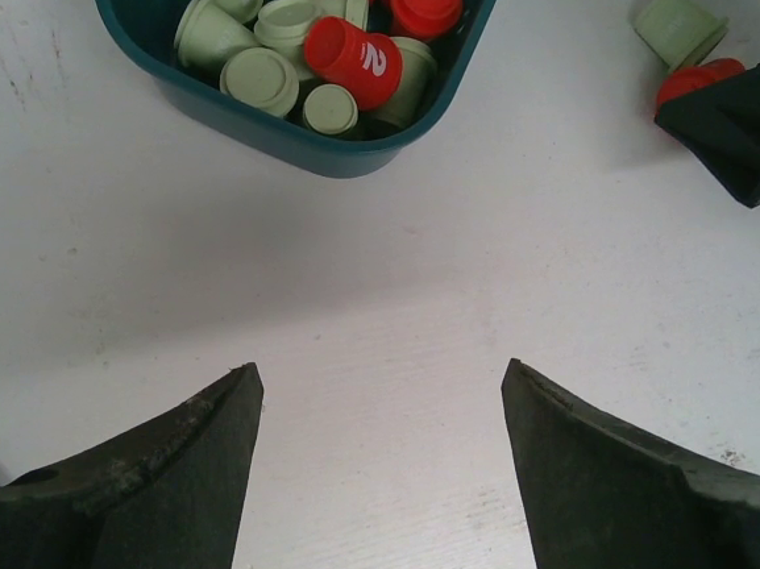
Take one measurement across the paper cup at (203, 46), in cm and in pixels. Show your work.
Real span ≈ 3.3 cm
Endpoints: (186, 66), (231, 16)
Apparent span = √((231 - 186)² + (66 - 16)²) = 67 px
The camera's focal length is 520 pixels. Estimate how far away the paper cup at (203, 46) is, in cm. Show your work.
Depth = focal length × real span / apparent span = 520 × 3.3 / 67 = 25.6 cm
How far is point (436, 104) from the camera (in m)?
0.222
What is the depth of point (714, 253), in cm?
30.3
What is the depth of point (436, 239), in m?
0.282
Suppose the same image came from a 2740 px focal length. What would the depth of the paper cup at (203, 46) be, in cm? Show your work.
Depth = focal length × real span / apparent span = 2740 × 3.3 / 67 = 135.0 cm
